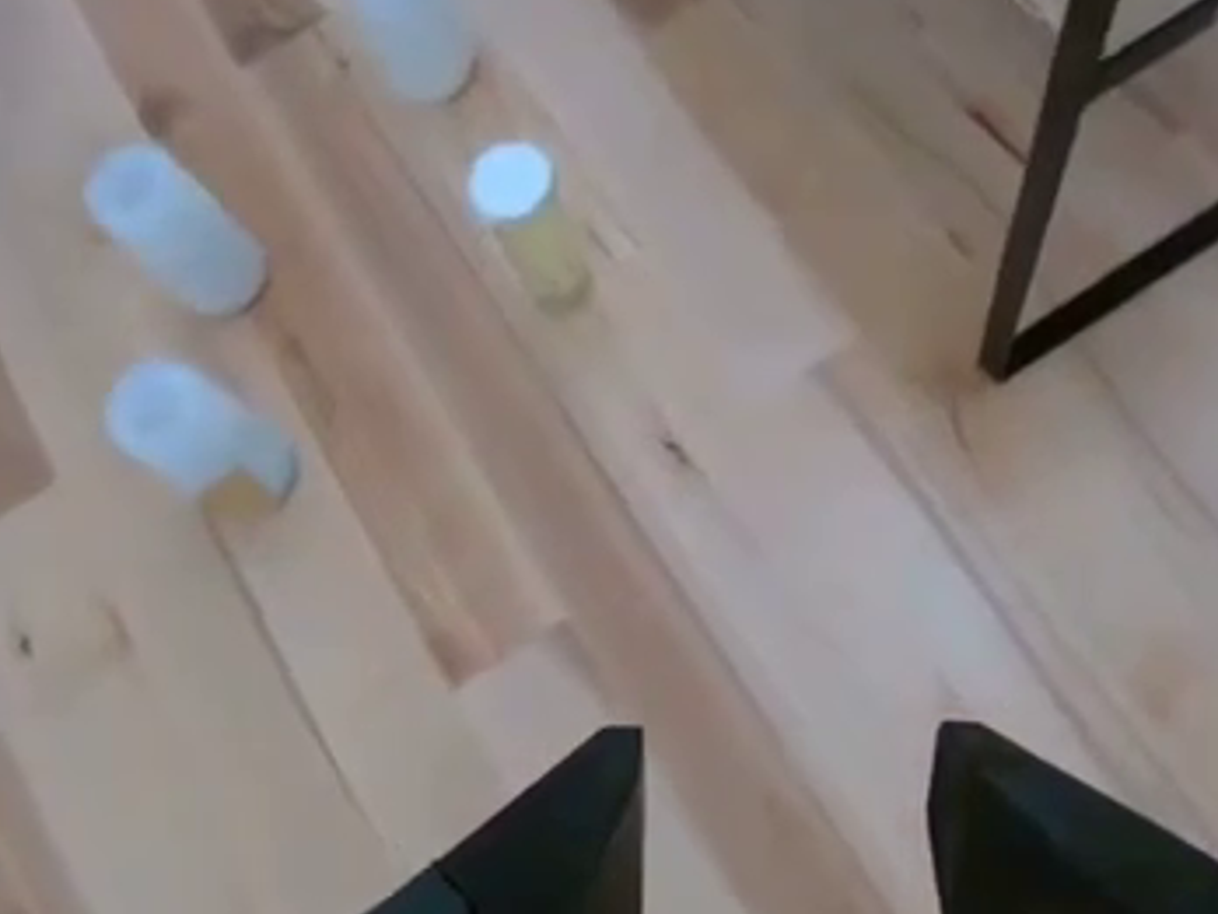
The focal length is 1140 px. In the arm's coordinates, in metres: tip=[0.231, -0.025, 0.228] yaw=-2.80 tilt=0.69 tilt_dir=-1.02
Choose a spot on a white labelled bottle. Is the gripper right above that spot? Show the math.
White labelled bottle: pixel (187, 428)
Going straight down, the gripper lands at: (860, 895)
Gap right in the image ≈ -0.191 m
Gap up in the image ≈ 0.132 m
Image right, in the arm's axes = (cos(yaw), sin(yaw)) = (cos(-2.80), sin(-2.80)) = (-0.942, -0.335)
Image up, in the arm's axes = (-sin(yaw), cos(yaw)) = (0.335, -0.942)
Move = gap right * image right + gap up * image up = -0.191 * (-0.942, -0.335) + 0.132 * (0.335, -0.942) = (0.224, -0.060) m
Goal = tip + move = (0.231, -0.025) + (0.224, -0.060) = (0.455, -0.085) m
Length of the move = sqrt(0.224^2 + (-0.060)^2) = 0.232 m
Lined up (within 0.02 m)? 0.232 >= 0.02, so no
